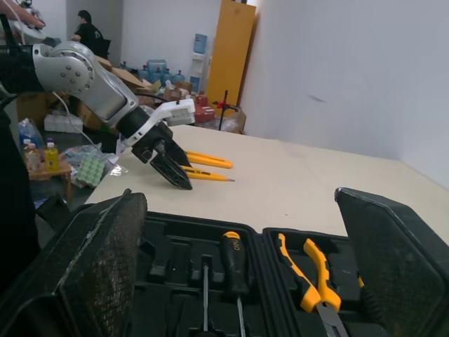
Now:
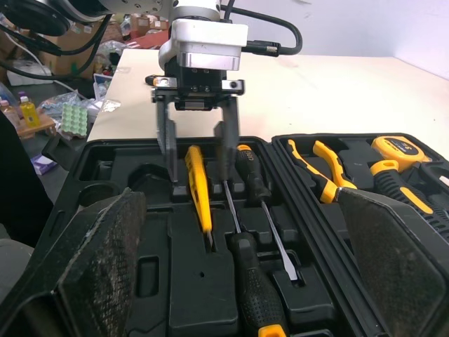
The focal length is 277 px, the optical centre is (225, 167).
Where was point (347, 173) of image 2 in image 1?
[333, 281]
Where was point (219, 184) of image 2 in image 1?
[199, 270]
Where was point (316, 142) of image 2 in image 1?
[307, 239]
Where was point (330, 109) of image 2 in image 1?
[329, 206]
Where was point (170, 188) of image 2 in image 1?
[149, 266]
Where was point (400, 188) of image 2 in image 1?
hidden
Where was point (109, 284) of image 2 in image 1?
on the gripper
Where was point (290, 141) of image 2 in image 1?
[280, 235]
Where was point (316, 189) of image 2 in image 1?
[297, 293]
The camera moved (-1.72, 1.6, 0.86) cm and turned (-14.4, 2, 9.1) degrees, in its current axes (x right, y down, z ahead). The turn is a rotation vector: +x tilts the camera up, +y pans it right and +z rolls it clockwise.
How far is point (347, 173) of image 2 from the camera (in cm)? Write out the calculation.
In image 1: (333, 281)
Lens distortion: small
Corrected for the turn = (333, 281) rotated by (14.4, -2, -9.1) degrees = (326, 189)
Shift in x = 326 - 347 = -21 px
Pixels from centre = 326 - 225 = 101 px
Depth = (focal length * move right - pixels from centre * move ahead) / shift = (277 * (-1.72) - 101 * 0.86) / (-21) = (-476.44 - 86.86) / (-21) = -563.3 / (-21) = 26.8 cm
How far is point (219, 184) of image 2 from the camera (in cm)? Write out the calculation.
In image 1: (199, 270)
Lens distortion: small
Corrected for the turn = (199, 270) rotated by (14.4, -2, -9.1) degrees = (201, 200)
Shift in x = 201 - 219 = -18 px
Pixels from centre = 201 - 225 = -24 px
Depth = (focal length * move right - pixels from centre * move ahead) / shift = (277 * (-1.72) - (-24) * 0.86) / (-18) = (-476.44 - (-20.64)) / (-18) = -455.8 / (-18) = 25.3 cm
